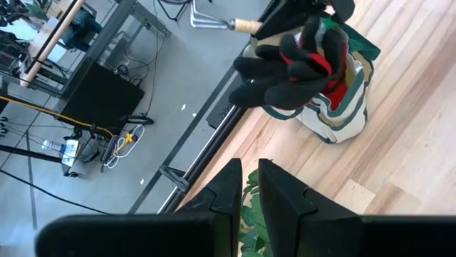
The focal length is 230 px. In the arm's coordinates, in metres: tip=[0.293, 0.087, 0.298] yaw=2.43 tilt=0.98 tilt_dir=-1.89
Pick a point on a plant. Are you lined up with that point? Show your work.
Plant: pixel (254, 238)
Where the gripper would land if it went straight down: (341, 233)
Gap right in the image ≈ -0.087 m
Gap up in the image ≈ -0.011 m
Image right, in the arm's axes = (cos(yaw), sin(yaw)) = (cos(2.43), sin(2.43)) = (-0.757, 0.653)
Image up, in the arm's axes = (-sin(yaw), cos(yaw)) = (-0.653, -0.757)
Move = gap right × image right + gap up × image up = -0.087 × (-0.757, 0.653) + (-0.011) × (-0.653, -0.757) = (0.073, -0.048) m
Goal = tip + move = (0.293, 0.087) + (0.073, -0.048) = (0.366, 0.039) m
Distance to move = √(0.073² + (-0.048)²) = 0.087 m
Lined up (within 0.02 m)? 0.087 ≥ 0.02, so no
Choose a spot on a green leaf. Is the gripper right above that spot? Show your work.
Green leaf: pixel (249, 211)
Where the gripper would land if it went straight down: (341, 233)
Gap right in the image ≈ -0.095 m
Gap up in the image ≈ 0.023 m
Image right, in the arm's axes = (cos(yaw), sin(yaw)) = (cos(2.43), sin(2.43)) = (-0.757, 0.653)
Image up, in the arm's axes = (-sin(yaw), cos(yaw)) = (-0.653, -0.757)
Move = gap right × image right + gap up × image up = -0.095 × (-0.757, 0.653) + 0.023 × (-0.653, -0.757) = (0.057, -0.079) m
Goal = tip + move = (0.293, 0.087) + (0.057, -0.079) = (0.350, 0.008) m
Distance to move = √(0.057² + (-0.079)²) = 0.097 m
Lined up (within 0.02 m)? 0.097 ≥ 0.02, so no
